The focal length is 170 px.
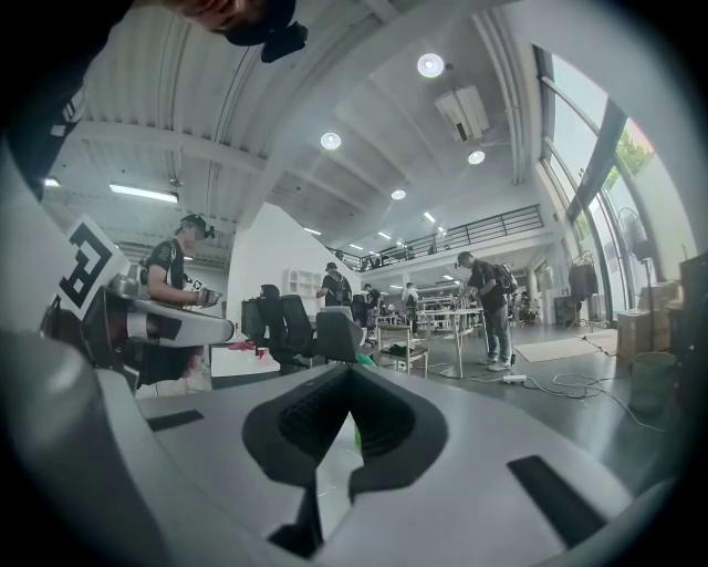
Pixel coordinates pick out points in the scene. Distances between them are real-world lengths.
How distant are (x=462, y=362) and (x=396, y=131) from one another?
6128 millimetres

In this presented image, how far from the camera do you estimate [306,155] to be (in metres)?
4.829

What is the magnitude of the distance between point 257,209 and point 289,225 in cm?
208.2

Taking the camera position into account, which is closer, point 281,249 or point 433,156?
point 281,249

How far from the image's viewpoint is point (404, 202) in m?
6.579

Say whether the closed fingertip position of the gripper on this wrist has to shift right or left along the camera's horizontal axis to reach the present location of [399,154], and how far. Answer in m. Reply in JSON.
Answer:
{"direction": "right", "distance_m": 1.655}

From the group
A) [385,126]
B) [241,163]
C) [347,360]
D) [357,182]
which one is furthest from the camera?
[357,182]

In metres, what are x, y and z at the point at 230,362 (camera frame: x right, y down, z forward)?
(-0.816, 0.556, 0.894)

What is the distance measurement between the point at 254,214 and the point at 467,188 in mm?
6638

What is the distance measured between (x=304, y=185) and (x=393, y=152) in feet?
12.133

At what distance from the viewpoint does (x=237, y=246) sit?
2801 millimetres

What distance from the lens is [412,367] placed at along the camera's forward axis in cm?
207.8

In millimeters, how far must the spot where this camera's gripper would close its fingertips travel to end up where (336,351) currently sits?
1330

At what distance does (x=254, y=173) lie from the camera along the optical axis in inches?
65.11

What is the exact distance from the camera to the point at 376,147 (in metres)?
4.699

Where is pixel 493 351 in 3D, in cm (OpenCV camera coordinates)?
(193.9, 99.1, 176.8)

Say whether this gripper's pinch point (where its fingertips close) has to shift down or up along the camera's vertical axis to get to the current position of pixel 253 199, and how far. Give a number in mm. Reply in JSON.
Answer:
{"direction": "up", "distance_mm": 1206}

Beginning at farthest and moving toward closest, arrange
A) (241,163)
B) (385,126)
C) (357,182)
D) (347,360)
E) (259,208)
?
(357,182)
(385,126)
(259,208)
(241,163)
(347,360)

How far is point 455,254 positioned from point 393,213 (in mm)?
3285

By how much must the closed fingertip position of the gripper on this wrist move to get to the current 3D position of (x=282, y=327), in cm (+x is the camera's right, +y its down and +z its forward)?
(-84.6, 52.8, 178.3)

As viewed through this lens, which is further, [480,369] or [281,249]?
[281,249]

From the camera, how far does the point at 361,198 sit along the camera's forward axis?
7402 millimetres

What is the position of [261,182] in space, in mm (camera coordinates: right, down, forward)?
(-1148, -1227, 1764)

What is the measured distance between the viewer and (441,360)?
2.229m

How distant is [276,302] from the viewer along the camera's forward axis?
189.1 centimetres

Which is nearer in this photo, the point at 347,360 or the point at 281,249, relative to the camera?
the point at 347,360

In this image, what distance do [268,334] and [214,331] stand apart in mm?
2237
